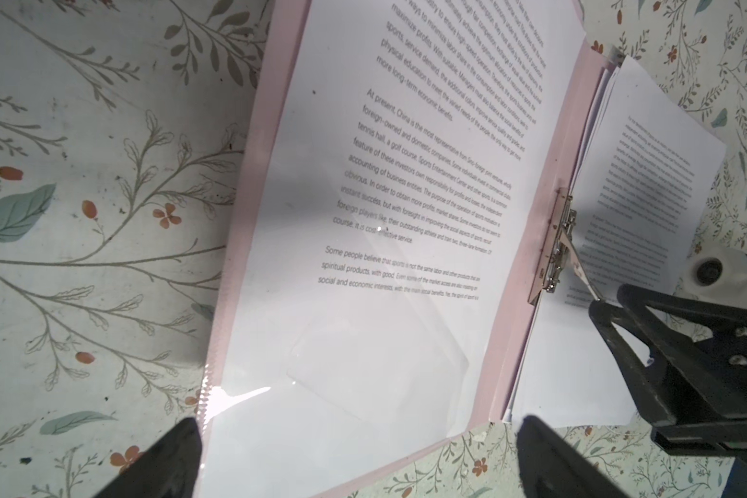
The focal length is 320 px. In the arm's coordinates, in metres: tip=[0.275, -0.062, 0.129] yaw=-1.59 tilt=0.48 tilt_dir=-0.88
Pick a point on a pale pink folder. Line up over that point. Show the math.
Pale pink folder: at (496, 391)
Spot straight below the gripper: (292, 324)
Gap right in the picture: about 0.183 m
Gap up in the picture: about -0.093 m
Picture right, in the arm's axes = (cos(yaw), sin(yaw)) = (cos(-1.59), sin(-1.59)) = (-0.019, -1.000)
Picture up, in the arm's axes = (-sin(yaw), cos(yaw)) = (1.000, -0.019)
Move = gap right * picture right + gap up * picture up = 0.183 * (-0.019, -1.000) + (-0.093) * (1.000, -0.019) = (-0.096, -0.181) m
Target = tip + move = (0.275, -0.062) + (-0.096, -0.181) = (0.179, -0.243) m
Length of the move = sqrt((-0.096)^2 + (-0.181)^2) = 0.205 m
Lined up to begin with (within 0.02 m)? 0.205 >= 0.02, so no
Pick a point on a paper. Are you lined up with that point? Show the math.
Paper: at (653, 157)
Spot straight below the gripper: (292, 324)
Gap right in the picture: about 0.360 m
Gap up in the picture: about 0.102 m
Picture right, in the arm's axes = (cos(yaw), sin(yaw)) = (cos(-1.59), sin(-1.59)) = (-0.019, -1.000)
Picture up, in the arm's axes = (-sin(yaw), cos(yaw)) = (1.000, -0.019)
Move = gap right * picture right + gap up * picture up = 0.360 * (-0.019, -1.000) + 0.102 * (1.000, -0.019) = (0.095, -0.362) m
Target = tip + move = (0.275, -0.062) + (0.095, -0.362) = (0.370, -0.424) m
Length of the move = sqrt(0.095^2 + (-0.362)^2) = 0.374 m
Lined up (within 0.02 m)? 0.374 >= 0.02, so no
